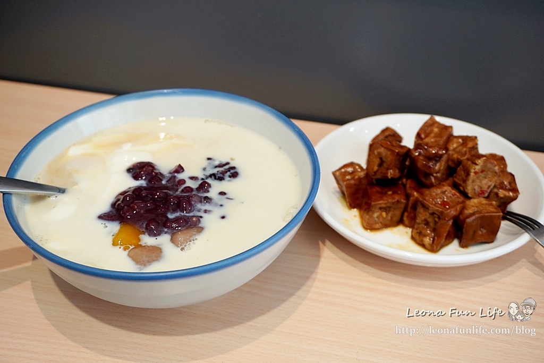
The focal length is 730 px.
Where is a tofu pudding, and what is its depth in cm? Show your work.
Pixel: (186, 169)
Opposite edges: (25, 209), (299, 178)
Size in pixels = √((299 − 25)² + (209 − 178)²) = 276 px
Real size ≈ 15.0 cm
Distance from the camera = focal length × real size / size in pixels = 730 × 15.0 / 276 = 39.7 cm
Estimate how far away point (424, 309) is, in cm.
38.0
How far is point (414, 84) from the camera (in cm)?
50.2
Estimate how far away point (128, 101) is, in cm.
44.3
